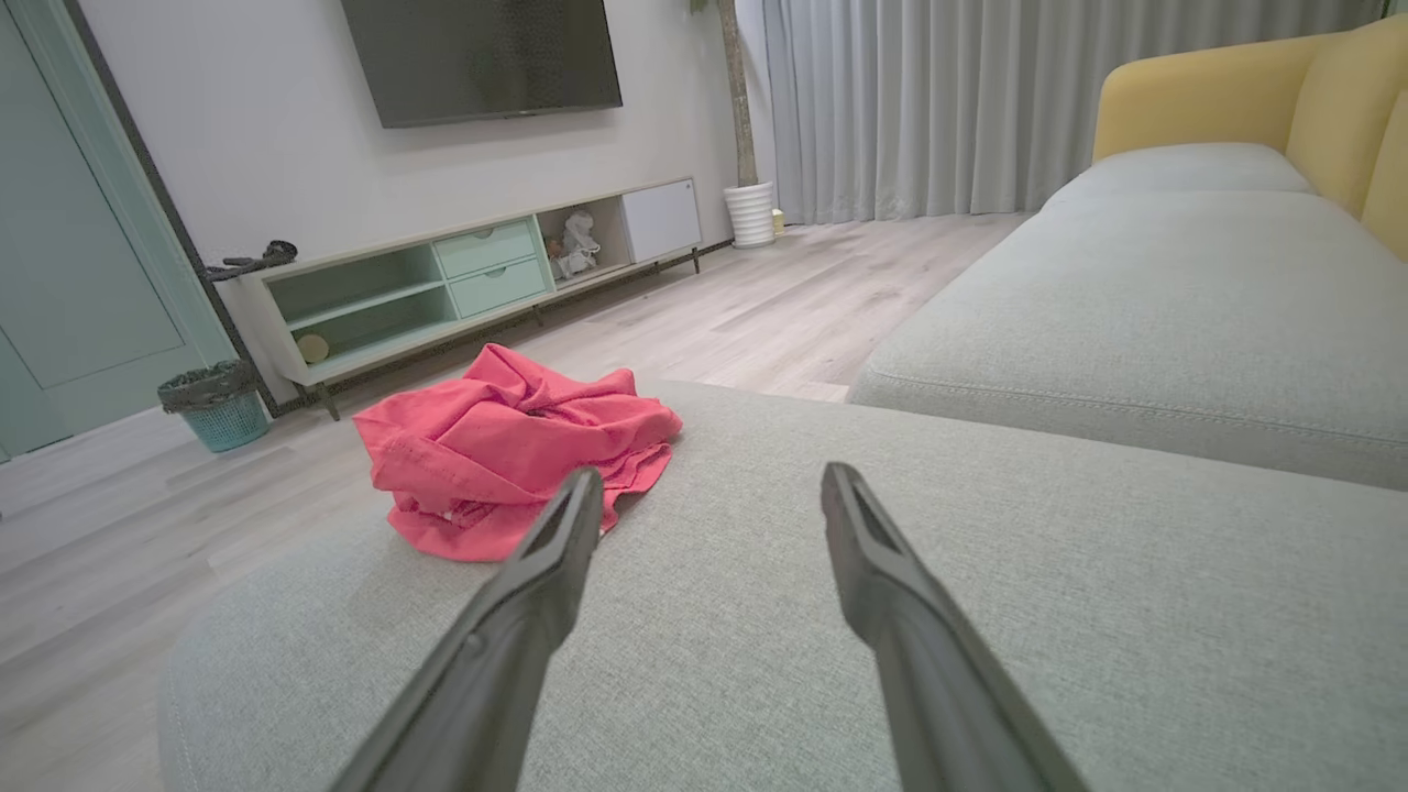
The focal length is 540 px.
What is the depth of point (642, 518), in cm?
34.2
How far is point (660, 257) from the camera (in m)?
2.74
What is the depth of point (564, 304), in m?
2.85
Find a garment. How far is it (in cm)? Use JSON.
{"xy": [476, 441], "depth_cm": 33.3}
